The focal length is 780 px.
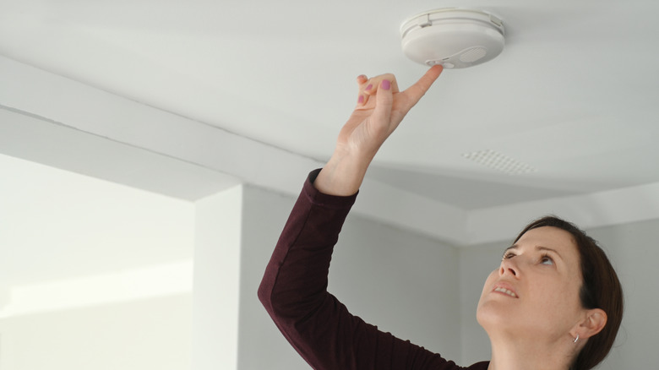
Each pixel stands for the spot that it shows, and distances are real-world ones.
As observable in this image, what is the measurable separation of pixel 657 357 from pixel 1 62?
8.06 ft

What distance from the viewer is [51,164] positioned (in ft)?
8.04

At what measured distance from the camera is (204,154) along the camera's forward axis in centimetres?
247

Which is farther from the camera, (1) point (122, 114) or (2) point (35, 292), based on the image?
(2) point (35, 292)

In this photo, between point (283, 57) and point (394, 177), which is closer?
point (283, 57)

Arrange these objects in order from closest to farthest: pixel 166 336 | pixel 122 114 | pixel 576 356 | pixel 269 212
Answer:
pixel 576 356 < pixel 122 114 < pixel 269 212 < pixel 166 336

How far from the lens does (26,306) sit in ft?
16.4

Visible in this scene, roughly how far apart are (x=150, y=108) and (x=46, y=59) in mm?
374

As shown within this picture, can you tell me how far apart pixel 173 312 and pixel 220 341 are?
2.20 meters

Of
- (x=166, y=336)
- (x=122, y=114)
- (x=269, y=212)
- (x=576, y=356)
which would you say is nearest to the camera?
(x=576, y=356)

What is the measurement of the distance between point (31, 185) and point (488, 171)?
2.09 meters

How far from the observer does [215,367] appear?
2.53m

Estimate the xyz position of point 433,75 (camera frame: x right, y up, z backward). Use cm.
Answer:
(21, 22, -160)

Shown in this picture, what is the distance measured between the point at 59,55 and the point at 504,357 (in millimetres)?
1332

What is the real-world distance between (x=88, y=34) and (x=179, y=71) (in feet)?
0.90

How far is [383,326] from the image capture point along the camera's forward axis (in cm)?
302

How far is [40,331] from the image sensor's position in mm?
4926

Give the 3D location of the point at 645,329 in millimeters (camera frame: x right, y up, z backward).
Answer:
(1203, -548, -2980)

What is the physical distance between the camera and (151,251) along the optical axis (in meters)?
4.52

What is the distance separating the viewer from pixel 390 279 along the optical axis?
3123 millimetres

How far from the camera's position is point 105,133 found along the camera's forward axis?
2227 millimetres

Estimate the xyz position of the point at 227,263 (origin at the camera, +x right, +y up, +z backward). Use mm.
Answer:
(-339, -260, -2609)

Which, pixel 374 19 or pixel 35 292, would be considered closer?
pixel 374 19
